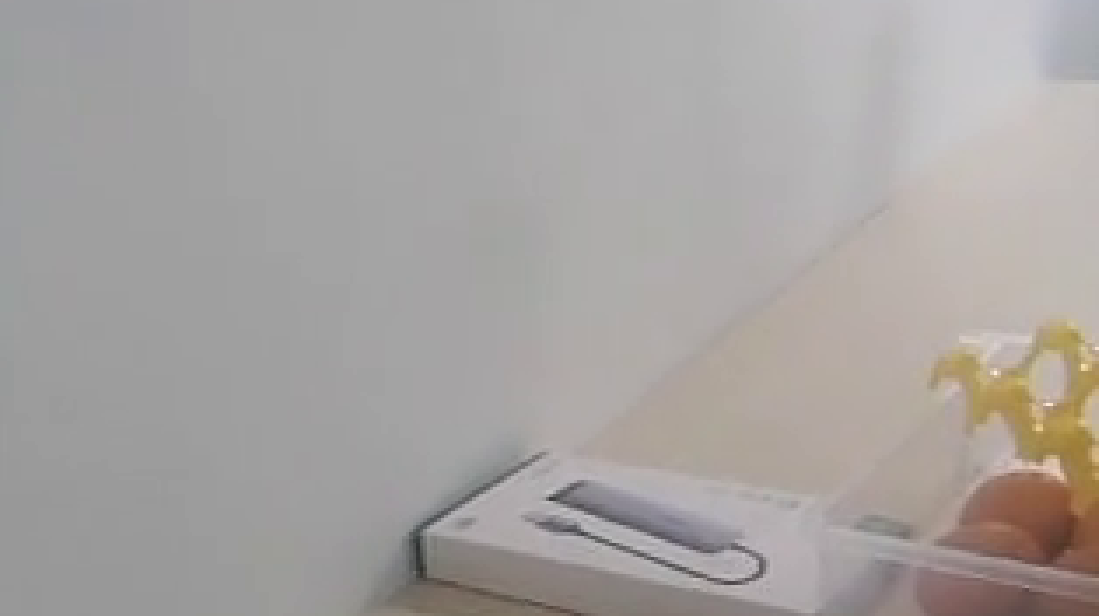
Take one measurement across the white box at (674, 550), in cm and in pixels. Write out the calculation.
True size ≈ 16.2 cm
Edges: (466, 501), (864, 595)
Size in pixels = √((864 - 466)² + (595 - 501)²) = 409 px
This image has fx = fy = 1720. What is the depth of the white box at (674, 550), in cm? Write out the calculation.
Distance = focal length · true size / size in pixels = 1720 · 16.2 / 409 = 68.1 cm
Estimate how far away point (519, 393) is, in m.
0.717
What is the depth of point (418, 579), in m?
0.675
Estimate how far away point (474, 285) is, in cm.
66.6
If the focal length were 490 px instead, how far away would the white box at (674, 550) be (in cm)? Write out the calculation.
Distance = focal length · true size / size in pixels = 490 · 16.2 / 409 = 19.4 cm
